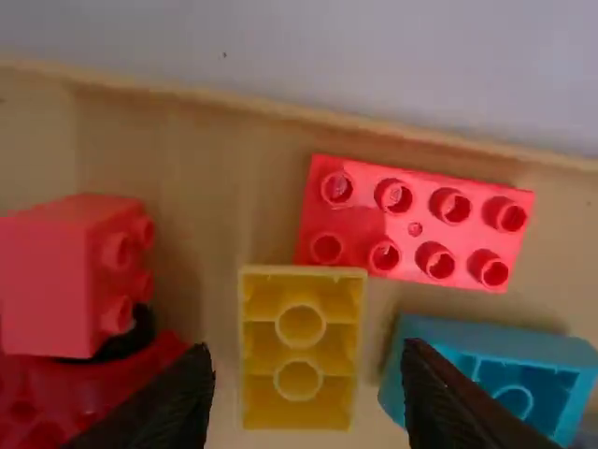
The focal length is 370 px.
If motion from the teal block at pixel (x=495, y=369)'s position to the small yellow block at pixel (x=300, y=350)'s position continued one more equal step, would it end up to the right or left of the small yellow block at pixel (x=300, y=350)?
left
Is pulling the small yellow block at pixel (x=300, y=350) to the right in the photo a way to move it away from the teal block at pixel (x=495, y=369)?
no
